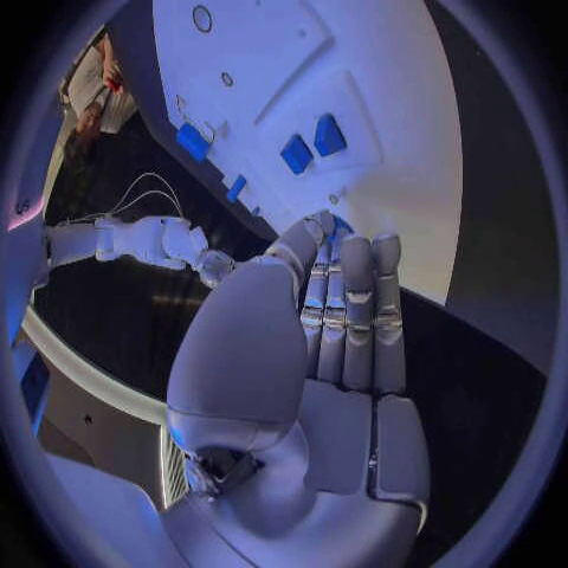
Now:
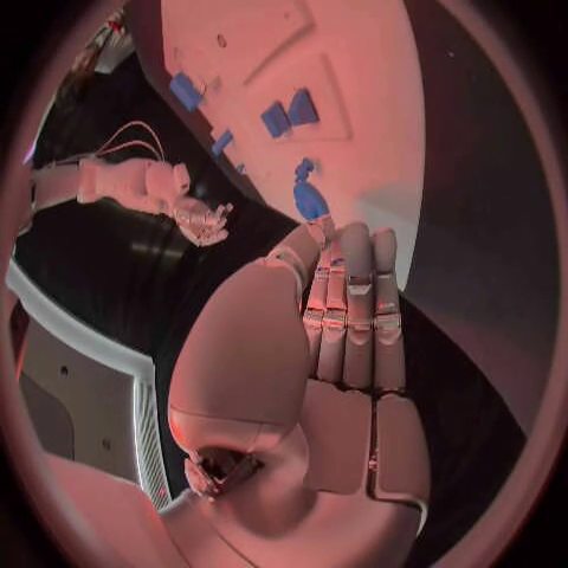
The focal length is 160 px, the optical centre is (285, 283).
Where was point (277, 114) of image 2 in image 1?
[297, 148]
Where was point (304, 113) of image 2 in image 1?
[329, 141]
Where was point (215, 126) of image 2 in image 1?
[227, 173]
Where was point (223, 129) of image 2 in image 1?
[235, 175]
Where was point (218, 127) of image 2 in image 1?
[230, 174]
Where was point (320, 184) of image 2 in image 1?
[349, 214]
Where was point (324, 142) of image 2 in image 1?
[353, 169]
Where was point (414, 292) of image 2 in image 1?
[456, 304]
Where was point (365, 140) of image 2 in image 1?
[399, 159]
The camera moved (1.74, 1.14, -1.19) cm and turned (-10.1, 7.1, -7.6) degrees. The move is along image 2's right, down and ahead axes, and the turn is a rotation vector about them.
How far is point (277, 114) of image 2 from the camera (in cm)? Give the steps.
In image 1: (297, 148)
Lens distortion: too large to triangulate
Estimated depth ≈ 10.3 cm
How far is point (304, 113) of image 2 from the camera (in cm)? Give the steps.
In image 1: (329, 141)
Lens distortion: too large to triangulate
Estimated depth ≈ 8.2 cm
